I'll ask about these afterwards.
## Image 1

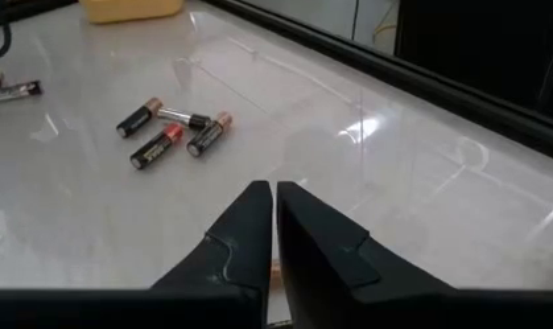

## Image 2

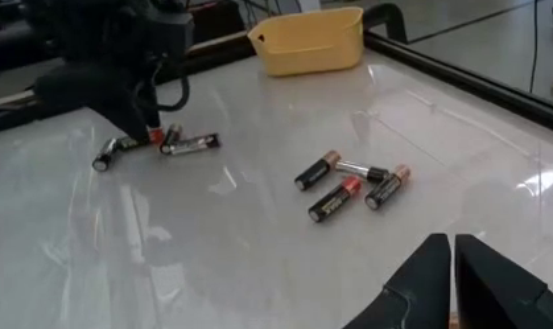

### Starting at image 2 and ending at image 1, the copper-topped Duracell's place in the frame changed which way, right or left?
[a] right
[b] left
b

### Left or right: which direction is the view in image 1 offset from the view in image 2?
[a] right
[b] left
a

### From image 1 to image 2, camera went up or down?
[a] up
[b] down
a

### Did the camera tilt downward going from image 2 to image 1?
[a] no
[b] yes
b

